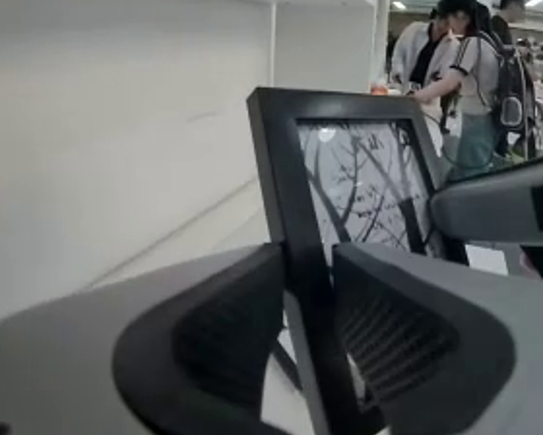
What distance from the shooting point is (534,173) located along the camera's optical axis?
0.093m

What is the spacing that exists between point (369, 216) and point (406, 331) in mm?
64

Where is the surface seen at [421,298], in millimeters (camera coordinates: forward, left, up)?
(79, -40, -24)

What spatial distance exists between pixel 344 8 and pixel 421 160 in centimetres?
51.4

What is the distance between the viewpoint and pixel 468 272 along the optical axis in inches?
3.25

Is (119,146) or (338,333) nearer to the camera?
(338,333)

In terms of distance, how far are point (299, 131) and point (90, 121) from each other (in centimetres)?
34.0

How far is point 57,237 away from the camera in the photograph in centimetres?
36.3

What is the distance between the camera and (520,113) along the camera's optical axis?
1.160m

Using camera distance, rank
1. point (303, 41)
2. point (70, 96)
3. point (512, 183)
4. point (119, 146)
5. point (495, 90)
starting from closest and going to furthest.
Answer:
point (512, 183) → point (70, 96) → point (119, 146) → point (303, 41) → point (495, 90)

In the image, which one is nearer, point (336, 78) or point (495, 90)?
point (336, 78)

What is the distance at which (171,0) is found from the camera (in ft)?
1.156

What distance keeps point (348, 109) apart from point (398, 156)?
1.52 inches

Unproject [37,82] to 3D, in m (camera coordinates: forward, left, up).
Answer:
(0.267, 0.270, 0.126)

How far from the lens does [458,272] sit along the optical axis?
0.084 meters

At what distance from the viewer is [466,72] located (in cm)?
120.9

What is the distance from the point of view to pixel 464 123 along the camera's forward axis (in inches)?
54.42

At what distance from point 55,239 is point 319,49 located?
1.925 ft

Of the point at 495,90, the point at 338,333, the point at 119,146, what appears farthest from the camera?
the point at 495,90

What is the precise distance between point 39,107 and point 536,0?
5.797 m

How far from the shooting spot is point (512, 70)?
1.082 meters

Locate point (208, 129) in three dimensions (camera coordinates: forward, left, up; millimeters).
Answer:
(540, 123, 161)
